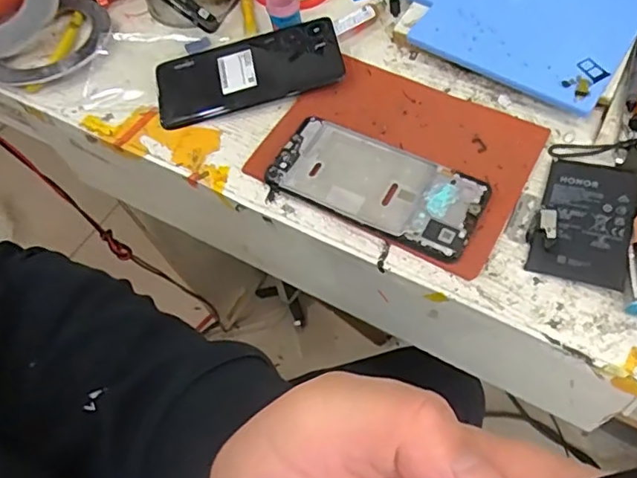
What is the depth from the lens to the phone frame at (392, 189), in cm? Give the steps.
Opposite edges: (280, 149), (476, 225)
Physical size across the view ~ 16.0 cm
Size in the image = sqrt((476 - 280)**2 + (225 - 149)**2) = 210 px
Focal length ~ 580 px
Distance from the camera = focal length * physical size / size in the image = 580 * 16.0 / 210 = 44.2 cm
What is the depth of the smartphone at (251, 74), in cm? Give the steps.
Opposite edges: (157, 101), (340, 48)
Physical size across the view ~ 16.6 cm
Size in the image = sqrt((340 - 157)**2 + (101 - 48)**2) = 191 px
Distance from the camera = focal length * physical size / size in the image = 580 * 16.6 / 191 = 50.4 cm
